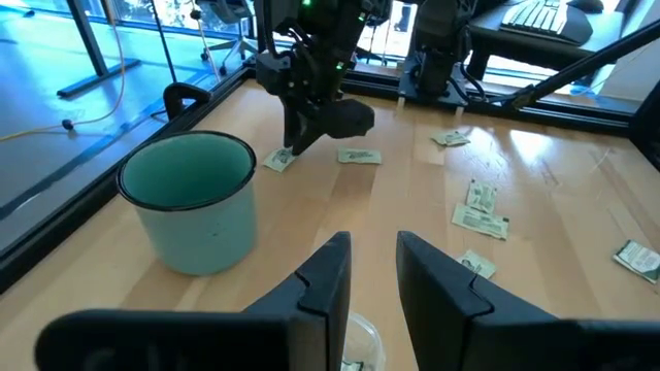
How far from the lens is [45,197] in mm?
1586

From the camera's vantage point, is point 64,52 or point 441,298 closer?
point 441,298

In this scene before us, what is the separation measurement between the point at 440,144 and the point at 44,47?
399.6 cm

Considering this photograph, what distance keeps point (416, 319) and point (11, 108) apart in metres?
3.049

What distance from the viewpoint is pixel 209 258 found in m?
0.296

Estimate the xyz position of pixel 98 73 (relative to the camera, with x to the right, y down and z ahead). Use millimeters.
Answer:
(-1883, -927, 2650)

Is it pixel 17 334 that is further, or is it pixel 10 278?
pixel 10 278

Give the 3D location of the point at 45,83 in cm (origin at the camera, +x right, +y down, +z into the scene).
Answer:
(-216.7, -79.3, 249.2)

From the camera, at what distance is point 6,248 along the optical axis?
296mm

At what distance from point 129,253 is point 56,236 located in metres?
0.072

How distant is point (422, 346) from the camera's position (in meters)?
0.080

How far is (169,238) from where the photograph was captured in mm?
274

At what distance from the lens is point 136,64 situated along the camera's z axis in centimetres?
291.5

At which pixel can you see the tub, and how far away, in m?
(363, 345), 0.268 m

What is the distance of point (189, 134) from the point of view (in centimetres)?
31.8

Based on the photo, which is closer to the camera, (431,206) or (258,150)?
(431,206)

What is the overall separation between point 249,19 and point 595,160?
3.065 metres

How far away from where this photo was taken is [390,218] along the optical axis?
38.8 centimetres
